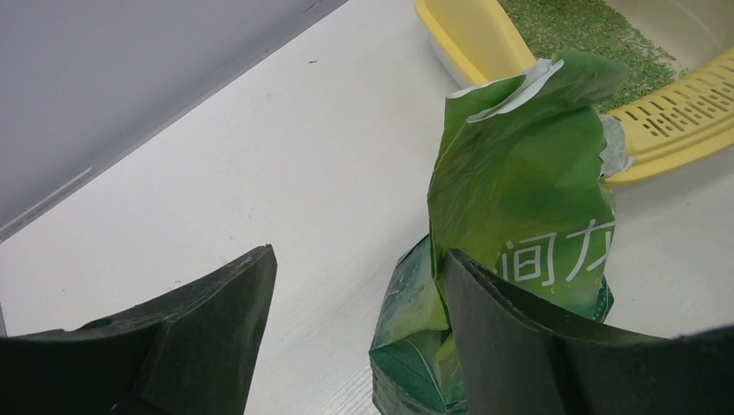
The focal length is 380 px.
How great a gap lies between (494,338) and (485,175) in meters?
0.081

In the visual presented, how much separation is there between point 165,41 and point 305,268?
0.378m

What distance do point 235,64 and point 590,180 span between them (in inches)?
21.86

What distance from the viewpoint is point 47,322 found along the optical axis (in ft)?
1.482

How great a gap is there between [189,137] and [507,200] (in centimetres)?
49.5

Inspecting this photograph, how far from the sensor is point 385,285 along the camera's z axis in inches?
15.44

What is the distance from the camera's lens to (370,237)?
419mm

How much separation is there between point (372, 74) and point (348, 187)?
0.181 meters

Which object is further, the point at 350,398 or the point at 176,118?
the point at 176,118

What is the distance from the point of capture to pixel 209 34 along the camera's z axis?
542 mm

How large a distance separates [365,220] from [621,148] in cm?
25.6

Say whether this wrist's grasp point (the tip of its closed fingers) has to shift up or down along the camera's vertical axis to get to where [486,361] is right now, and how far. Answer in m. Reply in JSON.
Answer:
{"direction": "down", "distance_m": 0.021}

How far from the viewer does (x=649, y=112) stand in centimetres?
32.9

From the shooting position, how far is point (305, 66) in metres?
0.559

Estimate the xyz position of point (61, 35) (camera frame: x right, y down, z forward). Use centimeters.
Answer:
(-36.7, -21.0, 44.0)

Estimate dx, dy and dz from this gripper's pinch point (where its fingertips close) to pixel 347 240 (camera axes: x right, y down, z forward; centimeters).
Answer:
(-2.3, 1.6, 27.4)

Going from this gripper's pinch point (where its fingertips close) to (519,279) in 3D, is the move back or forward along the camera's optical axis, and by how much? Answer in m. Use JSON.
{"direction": "forward", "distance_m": 0.067}

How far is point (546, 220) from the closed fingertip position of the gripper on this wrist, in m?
0.112

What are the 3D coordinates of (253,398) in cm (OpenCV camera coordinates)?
(-11.7, 18.4, 36.9)

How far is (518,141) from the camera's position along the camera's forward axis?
15.8 cm

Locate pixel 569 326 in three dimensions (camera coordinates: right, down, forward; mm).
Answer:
(38, 22, 72)

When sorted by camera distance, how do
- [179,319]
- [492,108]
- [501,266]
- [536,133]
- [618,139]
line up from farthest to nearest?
[618,139] > [501,266] > [536,133] > [492,108] > [179,319]

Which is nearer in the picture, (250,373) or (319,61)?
(250,373)

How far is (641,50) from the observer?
453 mm

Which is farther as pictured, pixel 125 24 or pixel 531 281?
pixel 125 24

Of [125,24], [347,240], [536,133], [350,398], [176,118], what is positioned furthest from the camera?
[176,118]

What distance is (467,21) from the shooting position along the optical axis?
373 millimetres
